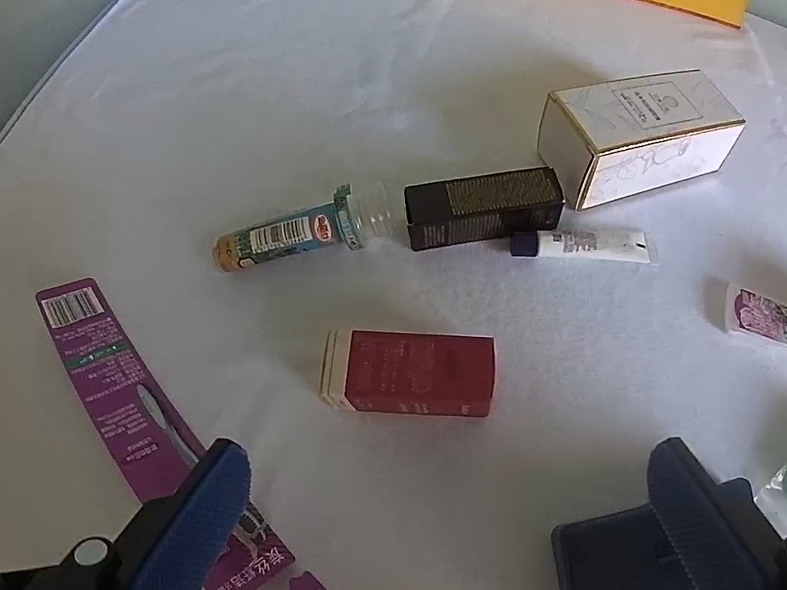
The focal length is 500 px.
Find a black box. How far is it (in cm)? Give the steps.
Location: (484, 207)
Edges: (405, 220), (564, 195)
Size in pixels = sqrt((564 - 405)^2 + (220 - 195)^2) = 161 px
Real size: about 7.8 cm
Distance from the camera = focal length * real size / size in pixels = 500 * 7.8 / 161 = 24.2 cm
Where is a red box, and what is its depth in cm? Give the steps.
Location: (415, 374)
Edges: (321, 368), (494, 378)
Size in pixels = sqrt((494 - 321)^2 + (378 - 368)^2) = 173 px
Real size: about 6.9 cm
Distance from the camera = focal length * real size / size in pixels = 500 * 6.9 / 173 = 19.9 cm
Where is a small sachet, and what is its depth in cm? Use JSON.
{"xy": [758, 312], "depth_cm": 22.9}
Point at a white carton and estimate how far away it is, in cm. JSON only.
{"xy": [641, 135], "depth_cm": 22.3}
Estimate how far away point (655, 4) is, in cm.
36.6
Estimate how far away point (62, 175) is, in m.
0.281
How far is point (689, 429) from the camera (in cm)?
21.1
